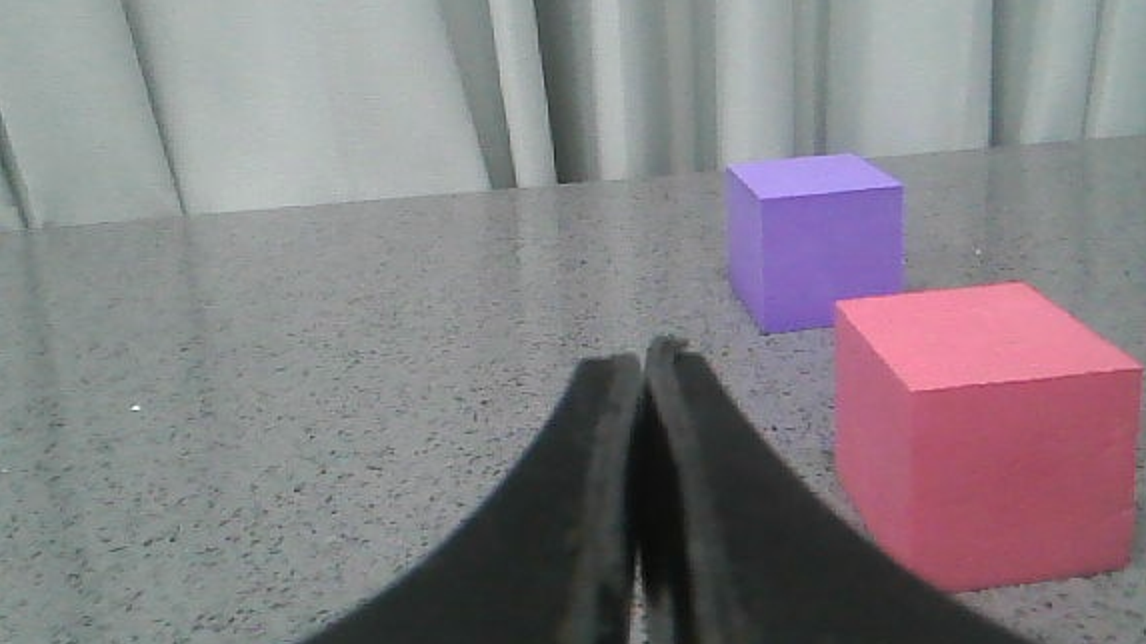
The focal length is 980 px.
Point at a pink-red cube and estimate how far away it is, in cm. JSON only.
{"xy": [987, 435], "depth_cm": 24.2}
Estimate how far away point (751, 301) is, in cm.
43.2
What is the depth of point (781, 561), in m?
0.072
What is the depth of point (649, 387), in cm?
11.2
